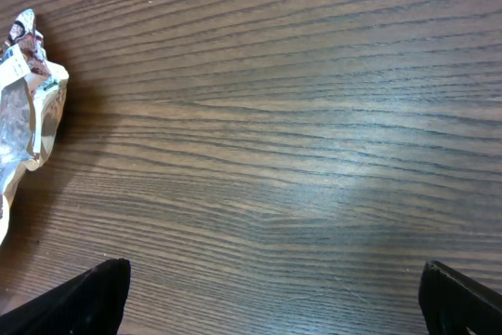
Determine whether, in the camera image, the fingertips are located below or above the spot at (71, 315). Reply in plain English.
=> In the camera image, the fingertips are above the spot at (71, 315).
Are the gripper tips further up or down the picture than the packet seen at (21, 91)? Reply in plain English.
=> In the picture, the gripper tips appear further down.
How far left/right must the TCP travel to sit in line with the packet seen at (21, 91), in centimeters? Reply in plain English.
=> To line the gripper up with the packet seen at (21, 91), it needs to move 18.0 cm left.
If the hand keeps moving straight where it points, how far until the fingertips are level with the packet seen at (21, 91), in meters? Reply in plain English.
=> In the gripper's forward direction, the gap from the tips to the packet seen at (21, 91) measures 0.143 m.
